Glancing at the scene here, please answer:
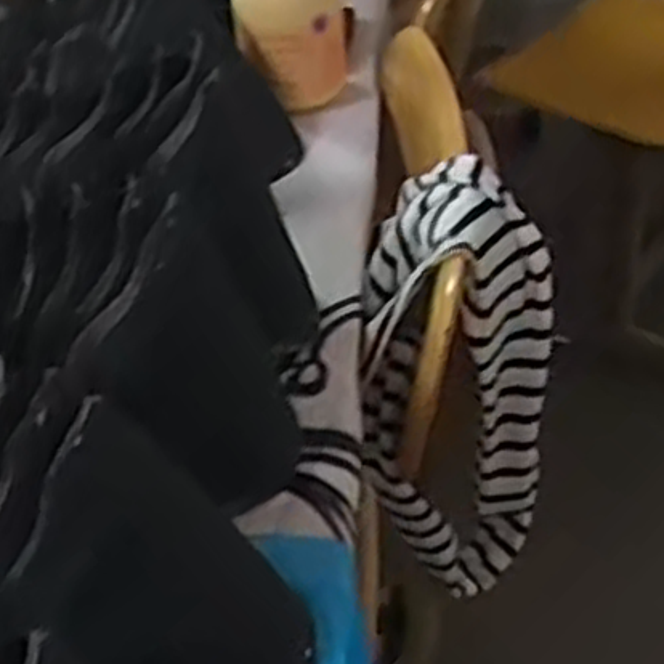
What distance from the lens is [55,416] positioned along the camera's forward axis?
386 mm

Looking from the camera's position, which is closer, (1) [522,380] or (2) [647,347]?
(1) [522,380]

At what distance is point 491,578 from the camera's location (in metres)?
0.769

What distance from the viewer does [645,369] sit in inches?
54.36

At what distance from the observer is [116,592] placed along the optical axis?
409 millimetres

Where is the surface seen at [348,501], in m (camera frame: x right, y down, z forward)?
(0.008, 0.078, 0.530)

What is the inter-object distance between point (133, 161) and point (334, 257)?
159 mm

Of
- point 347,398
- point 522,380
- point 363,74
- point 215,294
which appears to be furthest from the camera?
point 363,74

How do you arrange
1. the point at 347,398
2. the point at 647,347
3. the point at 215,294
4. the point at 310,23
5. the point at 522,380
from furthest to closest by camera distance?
the point at 647,347 → the point at 310,23 → the point at 522,380 → the point at 347,398 → the point at 215,294

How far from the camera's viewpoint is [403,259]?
24.64 inches

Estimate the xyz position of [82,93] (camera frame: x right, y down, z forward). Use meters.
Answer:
(-0.119, -0.114, 0.544)

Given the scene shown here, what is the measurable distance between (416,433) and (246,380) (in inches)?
5.02

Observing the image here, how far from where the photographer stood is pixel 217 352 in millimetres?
501

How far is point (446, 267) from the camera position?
585 mm

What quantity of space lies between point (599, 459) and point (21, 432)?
1.196m

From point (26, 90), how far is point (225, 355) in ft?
0.544

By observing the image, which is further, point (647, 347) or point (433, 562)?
point (647, 347)

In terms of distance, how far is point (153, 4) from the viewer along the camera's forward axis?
0.685 meters

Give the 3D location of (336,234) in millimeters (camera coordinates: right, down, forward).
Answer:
(2, -54, 638)

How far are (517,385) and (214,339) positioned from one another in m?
0.221

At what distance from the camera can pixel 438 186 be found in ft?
1.969

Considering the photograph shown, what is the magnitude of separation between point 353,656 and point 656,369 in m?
0.992

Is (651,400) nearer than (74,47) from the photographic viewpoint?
No
